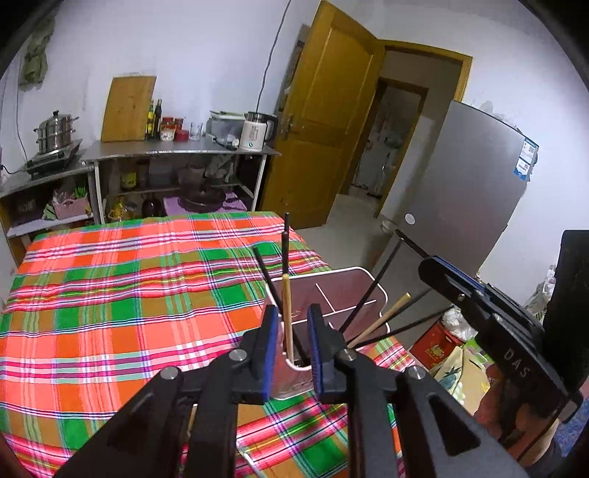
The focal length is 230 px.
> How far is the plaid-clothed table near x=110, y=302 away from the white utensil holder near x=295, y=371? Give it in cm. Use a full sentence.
The distance from the plaid-clothed table near x=110, y=302 to the white utensil holder near x=295, y=371 is 30.7cm.
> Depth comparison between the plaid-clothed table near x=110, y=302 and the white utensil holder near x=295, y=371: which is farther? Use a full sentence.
Between the plaid-clothed table near x=110, y=302 and the white utensil holder near x=295, y=371, the object deeper in the scene is the plaid-clothed table.
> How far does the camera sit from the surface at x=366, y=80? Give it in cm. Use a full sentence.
Looking through the camera, the surface at x=366, y=80 is about 138.6cm away.
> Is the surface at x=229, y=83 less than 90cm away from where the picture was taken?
no
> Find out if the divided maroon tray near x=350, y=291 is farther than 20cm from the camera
yes
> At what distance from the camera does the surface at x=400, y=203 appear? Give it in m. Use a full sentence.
In camera coordinates, the surface at x=400, y=203 has a depth of 2.660m.
